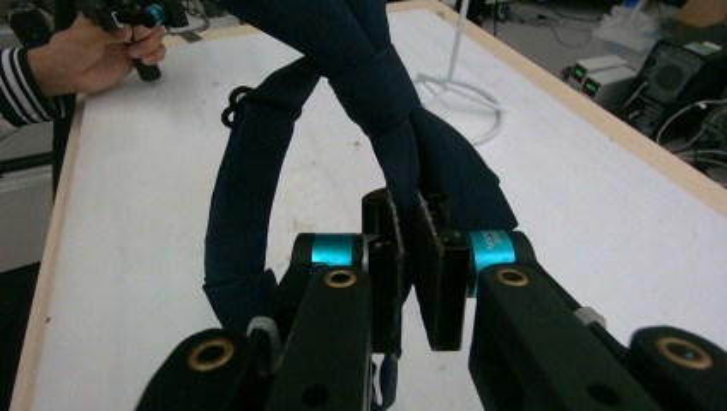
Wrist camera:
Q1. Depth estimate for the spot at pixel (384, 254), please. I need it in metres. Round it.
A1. 0.08

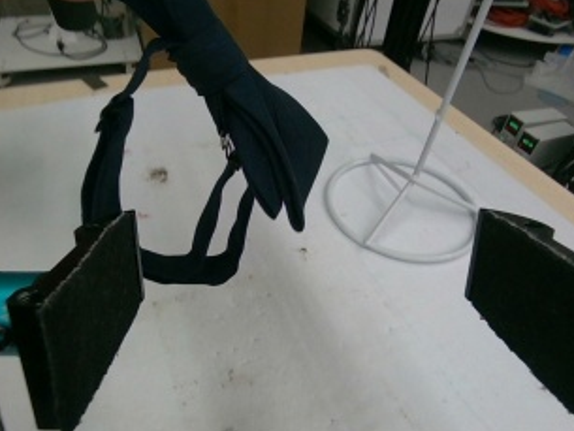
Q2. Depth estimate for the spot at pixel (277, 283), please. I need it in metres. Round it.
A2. 0.30

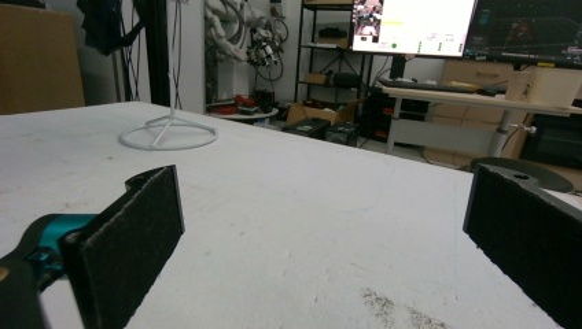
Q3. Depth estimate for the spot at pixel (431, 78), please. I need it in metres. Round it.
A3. 2.76

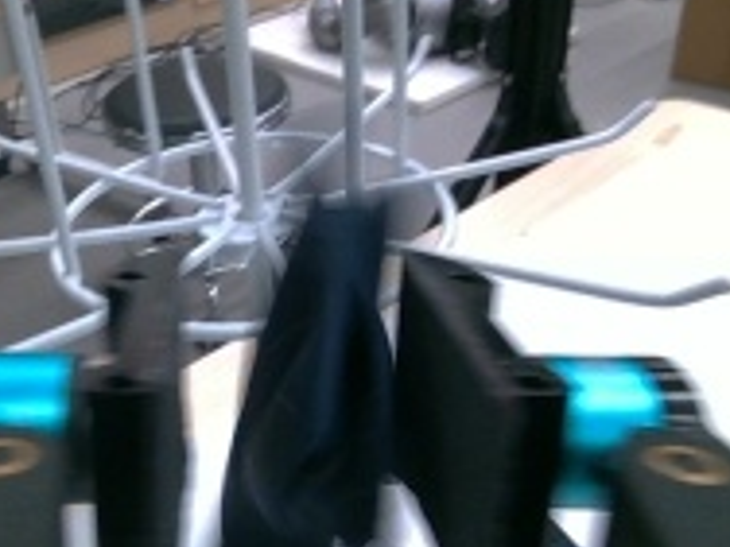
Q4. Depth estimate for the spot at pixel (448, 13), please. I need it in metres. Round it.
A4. 2.46

